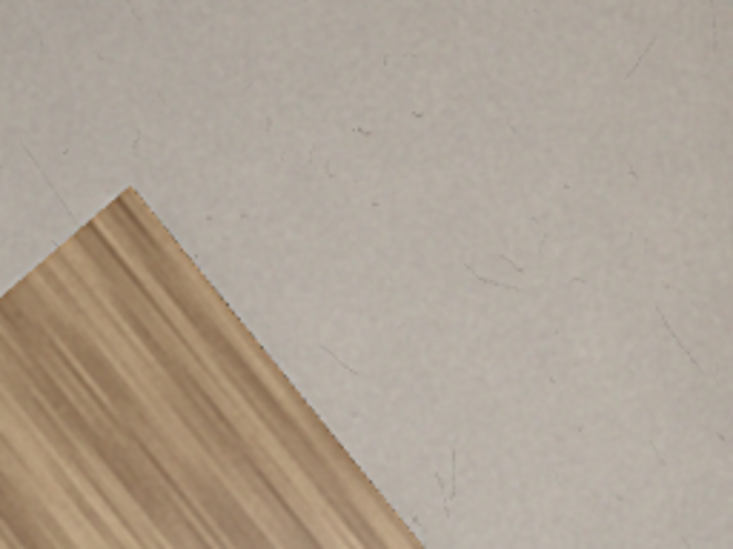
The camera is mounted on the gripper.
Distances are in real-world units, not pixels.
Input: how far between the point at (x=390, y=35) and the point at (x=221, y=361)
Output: Approx. 3.8 inches.
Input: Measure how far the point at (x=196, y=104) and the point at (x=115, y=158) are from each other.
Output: Approx. 1.0 inches.
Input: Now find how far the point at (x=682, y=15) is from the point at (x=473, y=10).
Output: Approx. 2.1 inches.
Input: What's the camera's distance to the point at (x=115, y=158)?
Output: Approx. 10.1 inches.
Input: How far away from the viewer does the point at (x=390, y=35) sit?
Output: Approx. 9.5 inches.
